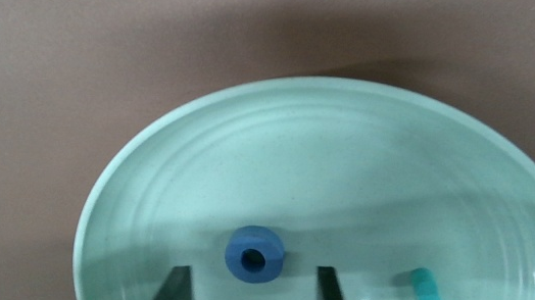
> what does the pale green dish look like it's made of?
probably plastic or ceramic
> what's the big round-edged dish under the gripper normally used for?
serving or holding food
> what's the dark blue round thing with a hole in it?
a small blue ring or short cylinder
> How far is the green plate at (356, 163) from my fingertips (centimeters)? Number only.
6.7
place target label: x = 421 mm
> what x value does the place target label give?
The place target label gives x = 421 mm.
